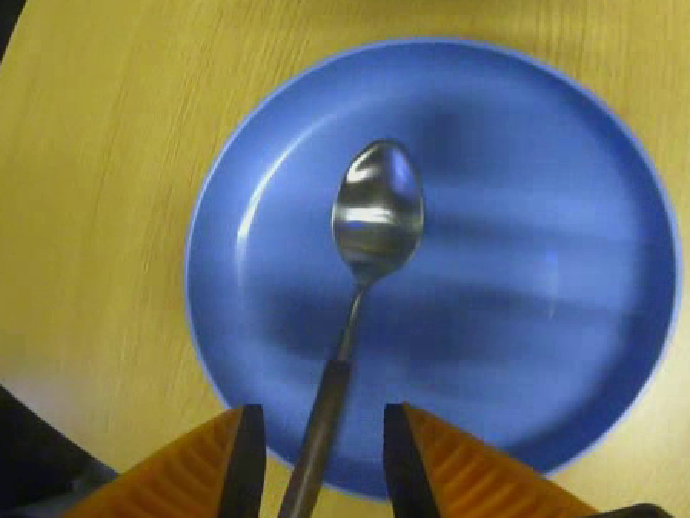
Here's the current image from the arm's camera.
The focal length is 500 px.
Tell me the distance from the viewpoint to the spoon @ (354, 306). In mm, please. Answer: 221 millimeters
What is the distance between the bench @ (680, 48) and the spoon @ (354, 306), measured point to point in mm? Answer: 204 millimeters
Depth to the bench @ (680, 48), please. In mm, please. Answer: 172 millimeters
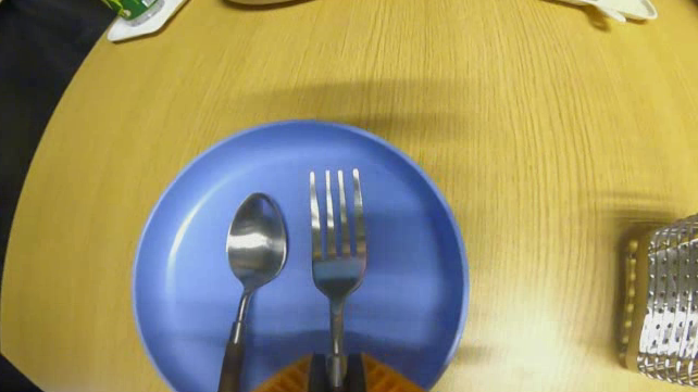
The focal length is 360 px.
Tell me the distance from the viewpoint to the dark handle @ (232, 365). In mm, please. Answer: 170 millimeters
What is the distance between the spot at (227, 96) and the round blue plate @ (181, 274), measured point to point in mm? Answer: 172 millimeters
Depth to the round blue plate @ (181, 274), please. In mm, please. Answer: 215 millimeters
